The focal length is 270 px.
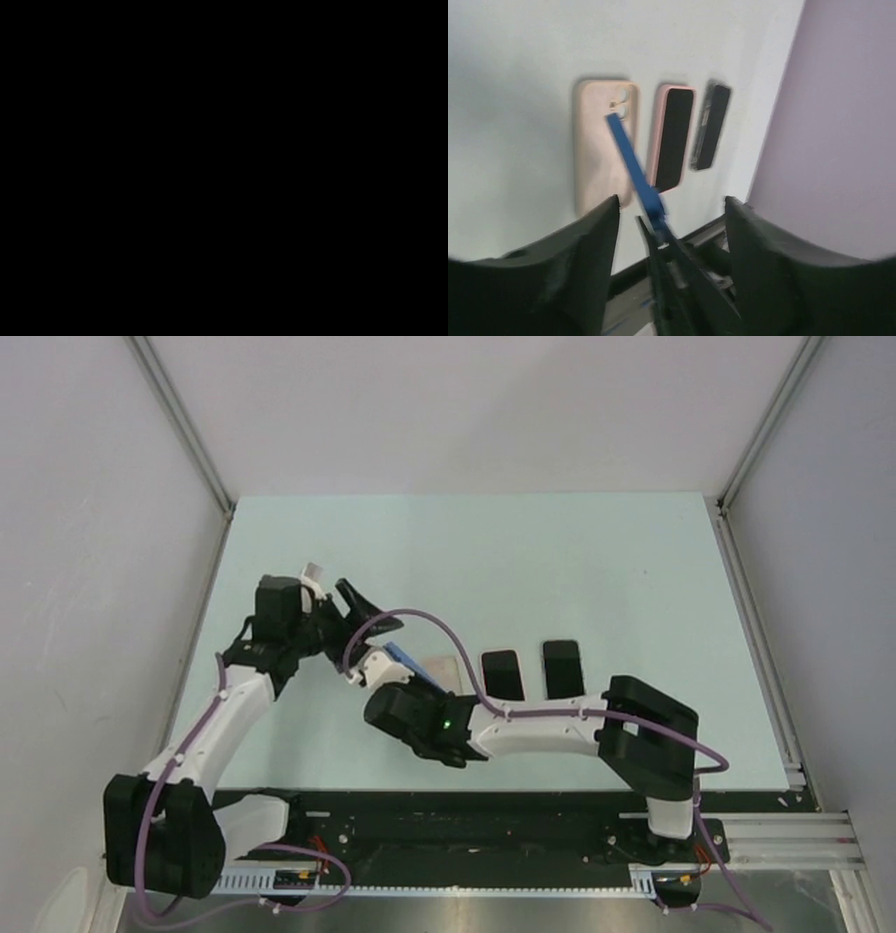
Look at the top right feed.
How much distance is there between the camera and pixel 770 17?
21.35 inches

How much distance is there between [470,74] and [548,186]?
0.356 ft

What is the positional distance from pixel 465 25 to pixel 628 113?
160 mm

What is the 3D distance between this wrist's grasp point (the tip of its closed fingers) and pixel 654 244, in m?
0.08

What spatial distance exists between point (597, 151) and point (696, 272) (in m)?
0.16

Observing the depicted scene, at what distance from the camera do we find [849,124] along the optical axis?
723mm

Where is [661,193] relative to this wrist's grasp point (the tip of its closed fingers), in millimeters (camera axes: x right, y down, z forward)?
(-18, 18, 264)

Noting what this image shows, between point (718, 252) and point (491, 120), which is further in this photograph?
point (718, 252)

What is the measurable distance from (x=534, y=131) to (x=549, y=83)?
42 mm

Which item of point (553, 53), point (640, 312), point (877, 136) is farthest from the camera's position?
point (877, 136)

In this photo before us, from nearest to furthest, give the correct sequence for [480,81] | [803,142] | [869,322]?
[869,322]
[480,81]
[803,142]

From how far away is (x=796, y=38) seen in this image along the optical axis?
0.77m

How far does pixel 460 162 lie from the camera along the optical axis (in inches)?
7.40

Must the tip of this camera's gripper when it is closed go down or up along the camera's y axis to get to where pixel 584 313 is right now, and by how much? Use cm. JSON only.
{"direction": "down", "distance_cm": 2.9}

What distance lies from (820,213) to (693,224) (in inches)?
17.75

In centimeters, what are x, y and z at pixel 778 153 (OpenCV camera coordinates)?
(31.7, -5.0, 83.0)

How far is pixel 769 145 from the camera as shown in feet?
2.76

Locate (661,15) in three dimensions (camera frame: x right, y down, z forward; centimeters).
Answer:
(-1.5, -17.1, 30.0)

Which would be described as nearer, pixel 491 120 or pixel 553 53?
pixel 491 120

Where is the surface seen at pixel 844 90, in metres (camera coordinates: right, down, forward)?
(0.451, -0.213, 0.719)

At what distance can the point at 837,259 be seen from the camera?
0.06 metres

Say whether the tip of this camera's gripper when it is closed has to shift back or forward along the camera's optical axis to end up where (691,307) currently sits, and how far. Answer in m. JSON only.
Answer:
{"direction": "forward", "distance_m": 0.035}

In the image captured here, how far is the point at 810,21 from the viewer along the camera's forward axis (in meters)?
0.74

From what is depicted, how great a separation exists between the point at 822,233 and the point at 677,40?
2.329 ft

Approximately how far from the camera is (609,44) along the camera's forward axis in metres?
0.26

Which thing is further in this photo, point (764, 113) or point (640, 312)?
point (764, 113)

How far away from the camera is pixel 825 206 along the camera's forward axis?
0.78m
